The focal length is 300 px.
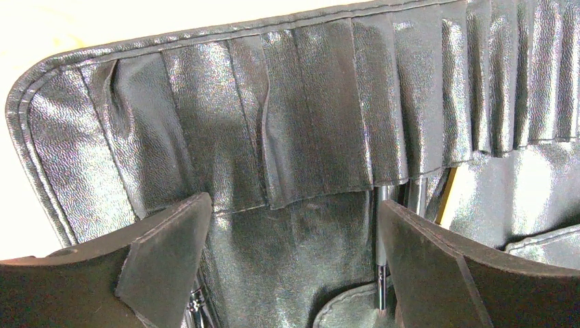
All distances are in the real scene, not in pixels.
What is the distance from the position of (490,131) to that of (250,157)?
13.7 centimetres

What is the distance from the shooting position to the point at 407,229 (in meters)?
0.11

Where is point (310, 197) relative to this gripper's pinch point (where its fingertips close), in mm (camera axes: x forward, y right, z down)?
(13, 9, -2)

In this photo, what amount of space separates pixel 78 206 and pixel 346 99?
0.475ft

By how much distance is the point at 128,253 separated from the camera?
0.08 m

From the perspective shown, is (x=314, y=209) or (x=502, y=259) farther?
(x=314, y=209)

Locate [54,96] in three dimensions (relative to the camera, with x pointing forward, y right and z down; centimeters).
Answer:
(13.1, -10.8, -3.2)

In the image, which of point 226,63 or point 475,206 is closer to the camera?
point 226,63

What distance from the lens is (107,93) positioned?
134mm

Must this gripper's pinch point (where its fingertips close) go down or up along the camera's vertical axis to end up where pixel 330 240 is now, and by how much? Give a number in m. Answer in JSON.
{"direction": "down", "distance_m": 0.024}

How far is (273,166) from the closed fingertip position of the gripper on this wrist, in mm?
22

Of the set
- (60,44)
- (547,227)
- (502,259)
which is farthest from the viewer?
(547,227)

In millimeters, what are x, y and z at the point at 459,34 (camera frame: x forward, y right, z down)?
(153, 86, -70)

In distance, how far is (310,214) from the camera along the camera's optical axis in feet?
0.54

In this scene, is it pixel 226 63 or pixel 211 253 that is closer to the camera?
pixel 226 63

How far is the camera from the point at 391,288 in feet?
0.61

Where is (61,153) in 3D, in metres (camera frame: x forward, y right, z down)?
(0.137, -0.110, -0.006)

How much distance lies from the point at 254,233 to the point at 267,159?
0.139 ft

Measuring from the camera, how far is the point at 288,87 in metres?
0.15

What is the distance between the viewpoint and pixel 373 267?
180 millimetres

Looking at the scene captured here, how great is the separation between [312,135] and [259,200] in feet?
0.15

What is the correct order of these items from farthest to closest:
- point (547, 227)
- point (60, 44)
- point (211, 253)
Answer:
point (547, 227), point (211, 253), point (60, 44)

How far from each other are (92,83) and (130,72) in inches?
0.69

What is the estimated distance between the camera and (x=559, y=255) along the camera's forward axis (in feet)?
0.66

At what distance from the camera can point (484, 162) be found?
17.5cm

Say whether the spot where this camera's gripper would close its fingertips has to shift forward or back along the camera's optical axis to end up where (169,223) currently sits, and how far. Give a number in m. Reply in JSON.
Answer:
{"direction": "back", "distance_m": 0.048}

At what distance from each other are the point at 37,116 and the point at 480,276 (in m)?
0.18
